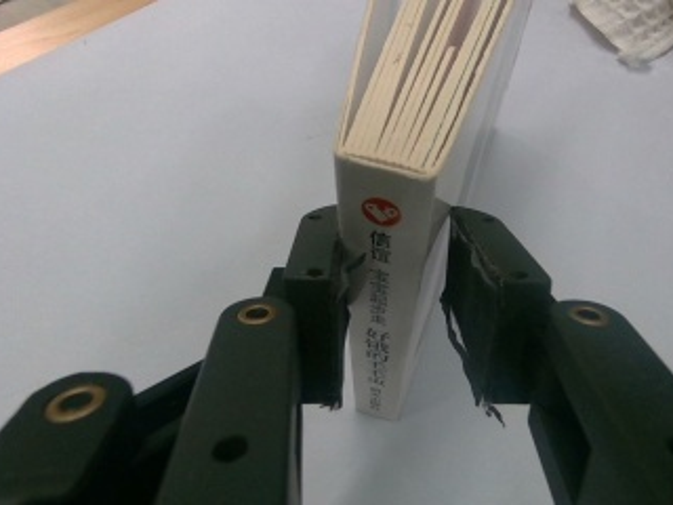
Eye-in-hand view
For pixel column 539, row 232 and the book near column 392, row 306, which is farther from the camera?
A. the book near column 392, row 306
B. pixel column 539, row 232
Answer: B.
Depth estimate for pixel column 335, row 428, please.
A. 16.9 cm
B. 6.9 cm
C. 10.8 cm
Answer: A.
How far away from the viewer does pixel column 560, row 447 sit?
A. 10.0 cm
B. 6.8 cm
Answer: B.
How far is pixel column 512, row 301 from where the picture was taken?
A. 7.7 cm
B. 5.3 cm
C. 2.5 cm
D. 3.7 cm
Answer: A.
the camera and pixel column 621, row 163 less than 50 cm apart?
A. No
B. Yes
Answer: B.
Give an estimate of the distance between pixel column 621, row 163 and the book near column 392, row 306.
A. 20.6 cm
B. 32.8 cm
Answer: A.
